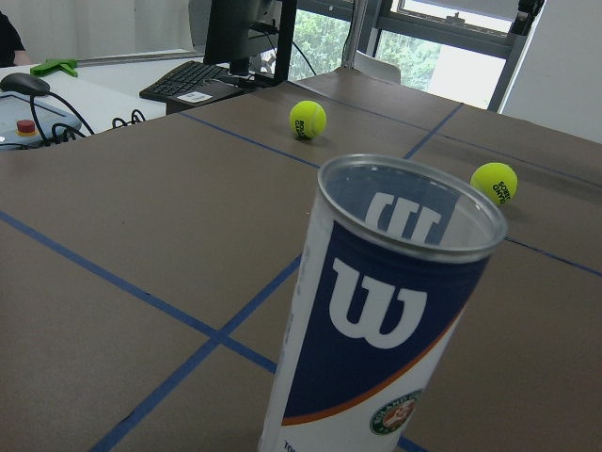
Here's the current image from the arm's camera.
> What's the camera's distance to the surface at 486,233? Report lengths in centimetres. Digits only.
17.3
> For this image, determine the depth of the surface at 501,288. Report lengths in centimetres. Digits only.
51.2
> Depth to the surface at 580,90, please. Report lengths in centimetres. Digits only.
219.1
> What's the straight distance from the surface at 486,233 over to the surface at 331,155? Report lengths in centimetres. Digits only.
60.7
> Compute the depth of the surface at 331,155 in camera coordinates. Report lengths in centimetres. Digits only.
76.6
